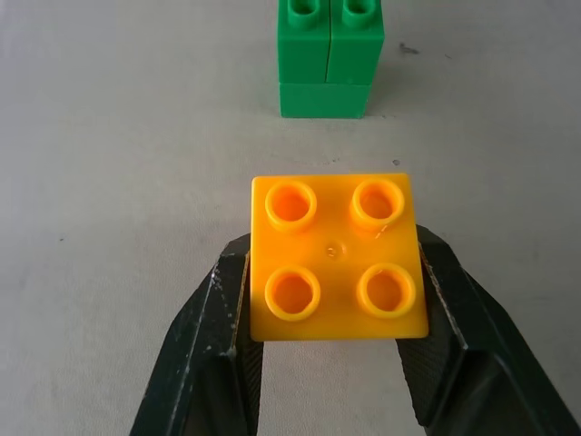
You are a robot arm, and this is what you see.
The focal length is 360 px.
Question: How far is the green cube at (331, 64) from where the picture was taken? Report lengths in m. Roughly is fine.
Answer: 0.12

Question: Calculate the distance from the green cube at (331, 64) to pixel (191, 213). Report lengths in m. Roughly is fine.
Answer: 0.07

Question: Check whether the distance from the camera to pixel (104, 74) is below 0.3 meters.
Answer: yep

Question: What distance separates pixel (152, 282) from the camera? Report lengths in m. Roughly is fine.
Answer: 0.12

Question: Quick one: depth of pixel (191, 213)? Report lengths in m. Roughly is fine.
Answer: 0.12

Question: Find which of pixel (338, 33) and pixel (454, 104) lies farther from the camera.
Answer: pixel (454, 104)

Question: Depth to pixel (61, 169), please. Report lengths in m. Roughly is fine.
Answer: 0.13

